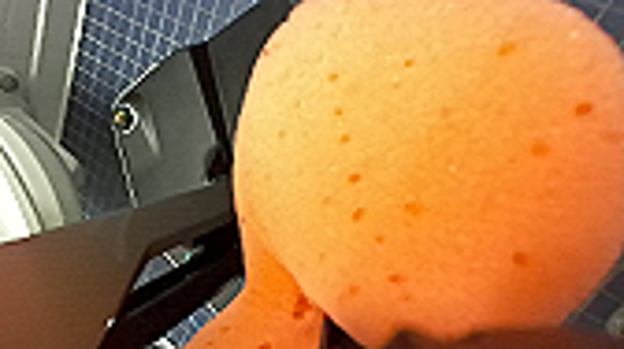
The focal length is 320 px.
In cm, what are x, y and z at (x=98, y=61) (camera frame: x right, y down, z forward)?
(-62.3, -35.4, 98.1)

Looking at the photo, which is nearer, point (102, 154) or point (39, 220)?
point (39, 220)

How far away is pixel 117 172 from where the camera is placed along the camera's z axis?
39.90 inches

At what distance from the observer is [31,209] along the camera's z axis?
1.806 ft

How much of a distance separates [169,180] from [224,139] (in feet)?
0.427

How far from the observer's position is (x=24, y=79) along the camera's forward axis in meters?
0.950

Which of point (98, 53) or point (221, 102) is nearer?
point (221, 102)

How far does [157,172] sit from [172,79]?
0.164 meters

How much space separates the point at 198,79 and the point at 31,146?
345 mm

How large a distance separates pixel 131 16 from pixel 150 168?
580 mm

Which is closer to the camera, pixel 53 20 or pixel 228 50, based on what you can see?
pixel 228 50

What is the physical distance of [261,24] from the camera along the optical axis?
51.5 cm

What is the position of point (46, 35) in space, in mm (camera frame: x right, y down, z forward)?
(-745, -413, 934)

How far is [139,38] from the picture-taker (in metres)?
0.908

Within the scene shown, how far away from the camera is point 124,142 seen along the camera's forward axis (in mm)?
609

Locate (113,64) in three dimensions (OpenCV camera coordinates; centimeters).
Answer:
(-56.3, -33.4, 95.7)

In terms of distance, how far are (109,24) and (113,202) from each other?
54.0 centimetres

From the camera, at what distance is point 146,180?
0.594m

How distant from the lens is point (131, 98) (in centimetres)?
58.8

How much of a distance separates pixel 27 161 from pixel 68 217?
120 mm

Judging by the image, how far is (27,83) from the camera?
37.66 inches
